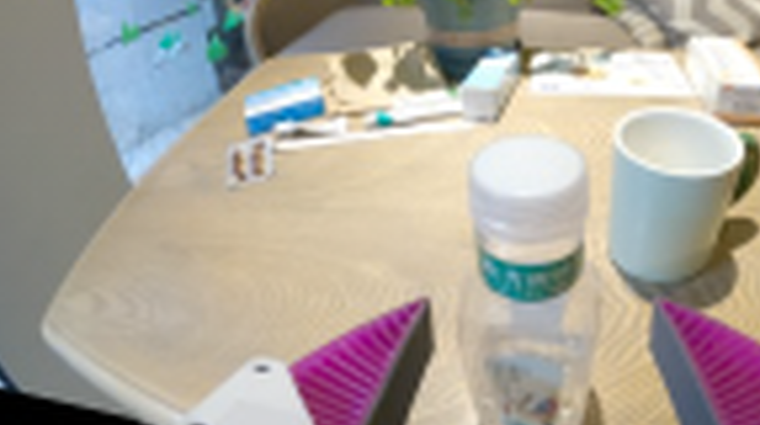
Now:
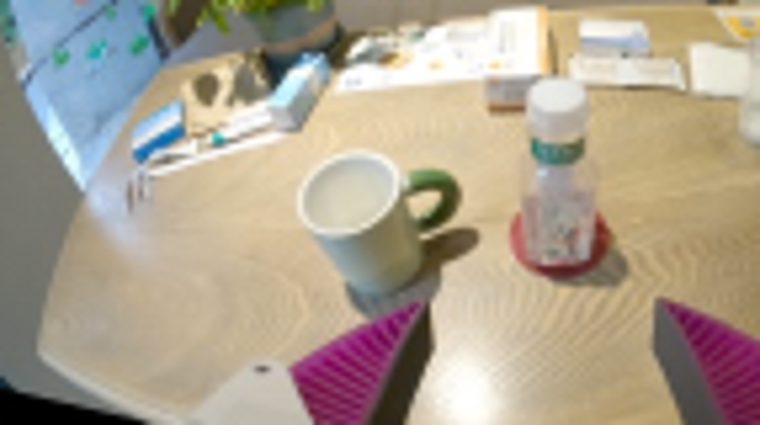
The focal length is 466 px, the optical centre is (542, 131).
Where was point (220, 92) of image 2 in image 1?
[377, 75]
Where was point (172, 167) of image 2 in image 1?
[310, 142]
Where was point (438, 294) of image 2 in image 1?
[739, 277]
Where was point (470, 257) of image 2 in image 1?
[756, 243]
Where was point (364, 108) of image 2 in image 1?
[573, 109]
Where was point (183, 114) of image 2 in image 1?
[324, 90]
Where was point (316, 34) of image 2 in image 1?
[498, 35]
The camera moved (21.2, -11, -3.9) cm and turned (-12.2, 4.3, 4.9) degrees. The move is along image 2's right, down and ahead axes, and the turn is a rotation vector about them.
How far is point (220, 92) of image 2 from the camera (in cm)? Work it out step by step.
Match in image 1: (377, 75)
Lens distortion: too large to triangulate
Depth by eye: about 55.8 cm
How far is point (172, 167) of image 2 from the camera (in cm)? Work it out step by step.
Match in image 1: (310, 142)
Lens distortion: too large to triangulate
Depth by eye: about 47.8 cm
